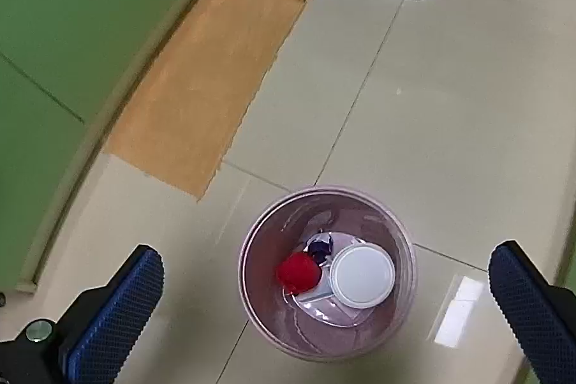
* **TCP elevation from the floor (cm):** 52
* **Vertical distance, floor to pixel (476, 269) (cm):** 0
